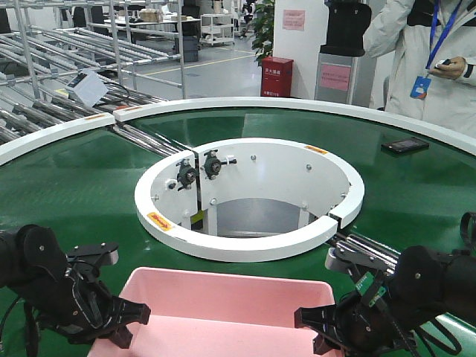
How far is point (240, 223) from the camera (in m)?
2.232
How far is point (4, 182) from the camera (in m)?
1.083
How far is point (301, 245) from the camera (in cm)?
78.1
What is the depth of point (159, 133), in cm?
146.0
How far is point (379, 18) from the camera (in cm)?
145.3
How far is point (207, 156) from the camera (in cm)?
122.3
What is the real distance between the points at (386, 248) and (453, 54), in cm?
91.6
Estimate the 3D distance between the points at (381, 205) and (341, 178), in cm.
14.3
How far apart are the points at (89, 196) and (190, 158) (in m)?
0.329
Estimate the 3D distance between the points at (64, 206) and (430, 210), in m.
0.971
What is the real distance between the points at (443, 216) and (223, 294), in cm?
65.6
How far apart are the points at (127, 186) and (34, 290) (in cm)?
69.8
